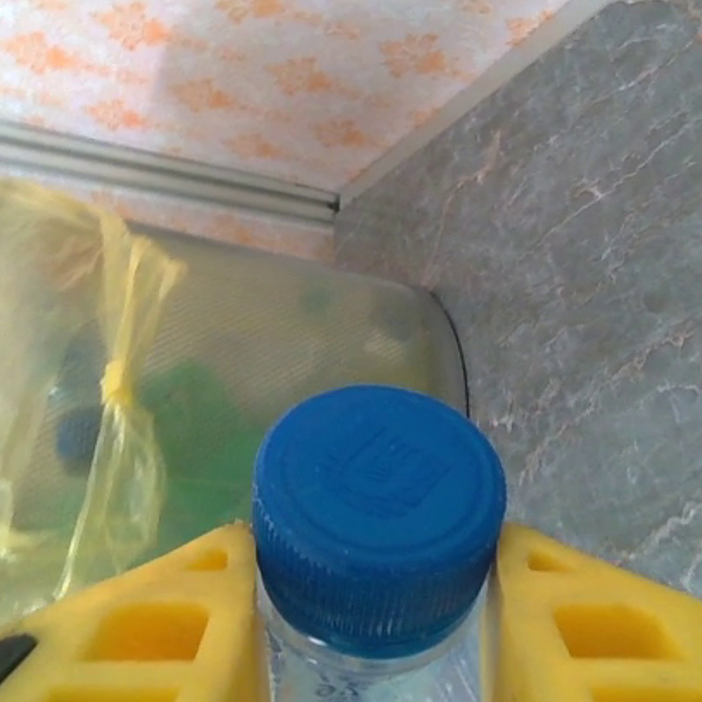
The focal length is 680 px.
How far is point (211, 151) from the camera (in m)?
0.66
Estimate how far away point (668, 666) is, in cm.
5.9
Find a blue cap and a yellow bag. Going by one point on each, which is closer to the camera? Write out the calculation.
Blue cap: at (377, 486), depth ≈ 8.3 cm
Yellow bag: at (26, 521), depth ≈ 28.9 cm
Comparison: 8.3 < 28.9
Closer: blue cap
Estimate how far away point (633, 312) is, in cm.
31.4
